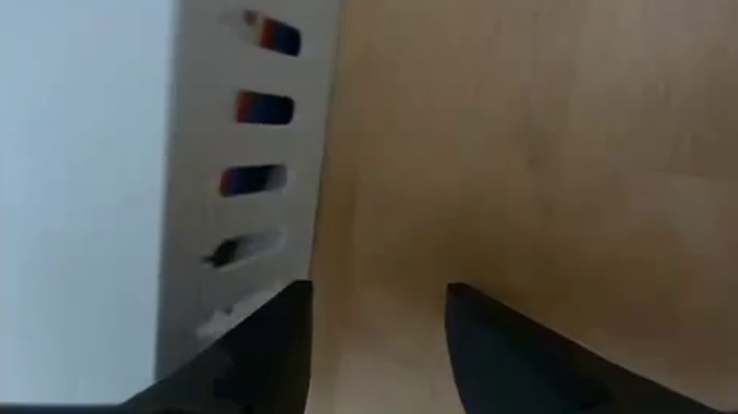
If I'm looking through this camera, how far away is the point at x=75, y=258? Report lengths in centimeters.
8.7cm
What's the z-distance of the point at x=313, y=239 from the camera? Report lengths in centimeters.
12.7cm
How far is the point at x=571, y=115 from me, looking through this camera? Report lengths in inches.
4.0in
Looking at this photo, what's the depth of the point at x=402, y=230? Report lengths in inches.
4.6in
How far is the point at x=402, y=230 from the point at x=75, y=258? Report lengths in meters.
0.069m
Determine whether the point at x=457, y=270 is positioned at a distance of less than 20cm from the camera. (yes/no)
Yes
